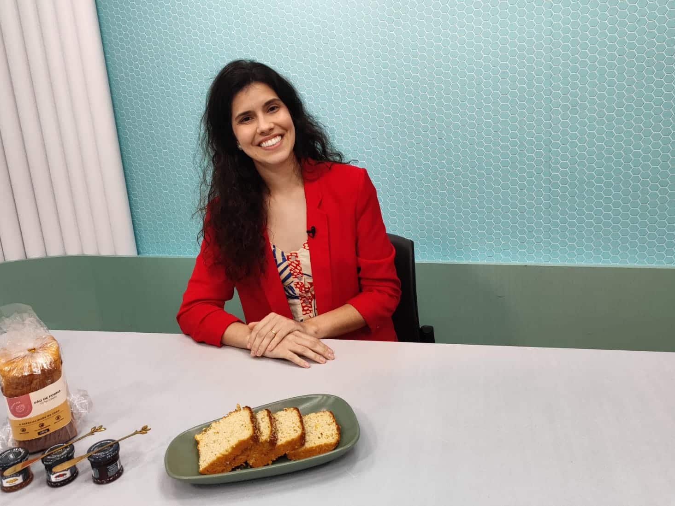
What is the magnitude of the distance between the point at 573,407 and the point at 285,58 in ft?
6.37

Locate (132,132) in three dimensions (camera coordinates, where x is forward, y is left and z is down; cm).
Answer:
(285, 99, -58)

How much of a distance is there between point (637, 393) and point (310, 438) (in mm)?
677

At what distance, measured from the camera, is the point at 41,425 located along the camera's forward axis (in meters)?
1.15

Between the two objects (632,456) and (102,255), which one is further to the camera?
(102,255)

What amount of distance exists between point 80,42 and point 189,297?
1602 mm

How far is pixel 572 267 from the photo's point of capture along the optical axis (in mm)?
2419

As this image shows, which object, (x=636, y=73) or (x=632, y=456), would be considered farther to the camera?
(x=636, y=73)

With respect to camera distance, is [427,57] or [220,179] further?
[427,57]

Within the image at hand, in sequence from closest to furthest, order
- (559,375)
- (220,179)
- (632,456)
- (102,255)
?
(632,456) < (559,375) < (220,179) < (102,255)

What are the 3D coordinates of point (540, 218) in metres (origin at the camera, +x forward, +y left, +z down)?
(2.46, -0.86, -0.14)

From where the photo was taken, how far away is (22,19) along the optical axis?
2.60m

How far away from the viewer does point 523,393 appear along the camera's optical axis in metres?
1.24

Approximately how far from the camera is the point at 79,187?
282 cm

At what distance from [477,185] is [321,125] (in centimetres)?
71

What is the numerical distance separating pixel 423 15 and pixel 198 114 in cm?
110

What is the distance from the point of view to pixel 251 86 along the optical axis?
69.6 inches

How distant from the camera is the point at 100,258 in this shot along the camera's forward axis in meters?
2.95

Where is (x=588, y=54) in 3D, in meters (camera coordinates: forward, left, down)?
(2.25, -0.97, -0.77)

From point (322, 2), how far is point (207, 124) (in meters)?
0.94

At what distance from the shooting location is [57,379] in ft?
3.83

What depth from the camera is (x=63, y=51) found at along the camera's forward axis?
8.77ft

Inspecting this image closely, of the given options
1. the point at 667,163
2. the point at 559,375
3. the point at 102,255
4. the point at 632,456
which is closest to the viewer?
the point at 632,456
